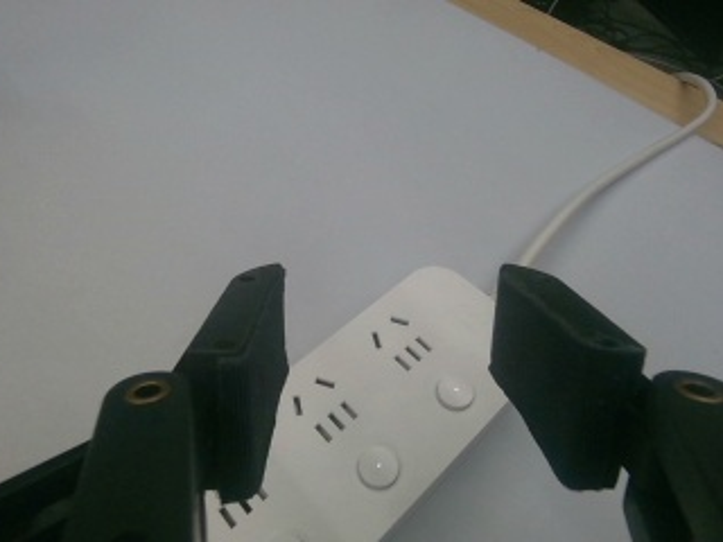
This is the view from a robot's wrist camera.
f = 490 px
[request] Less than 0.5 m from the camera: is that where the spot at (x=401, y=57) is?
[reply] yes
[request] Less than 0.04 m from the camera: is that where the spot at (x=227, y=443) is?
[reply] no
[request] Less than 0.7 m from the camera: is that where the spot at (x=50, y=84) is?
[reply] yes
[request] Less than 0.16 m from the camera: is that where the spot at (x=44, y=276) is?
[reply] no
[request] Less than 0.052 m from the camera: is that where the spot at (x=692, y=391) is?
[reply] no
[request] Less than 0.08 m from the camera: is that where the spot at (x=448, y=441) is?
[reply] no
